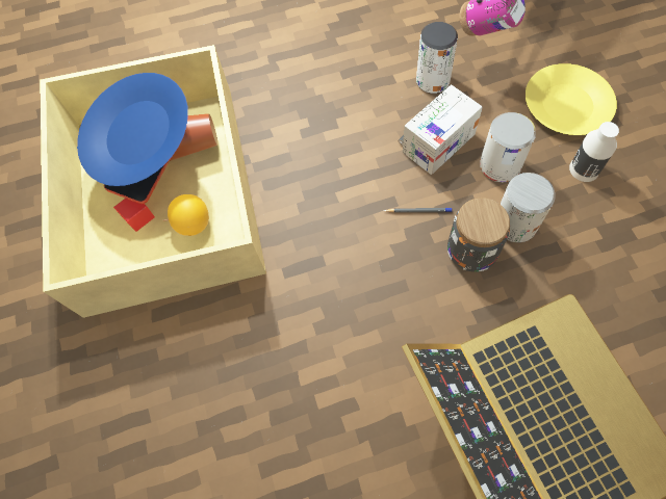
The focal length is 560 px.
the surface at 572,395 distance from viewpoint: 0.802 m.
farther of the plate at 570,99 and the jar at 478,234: The plate.
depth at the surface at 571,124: 1.014 m.
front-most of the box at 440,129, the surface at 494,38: The box at 440,129.
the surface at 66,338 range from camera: 0.910 m.
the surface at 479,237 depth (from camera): 0.818 m.
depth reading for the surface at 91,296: 0.862 m.
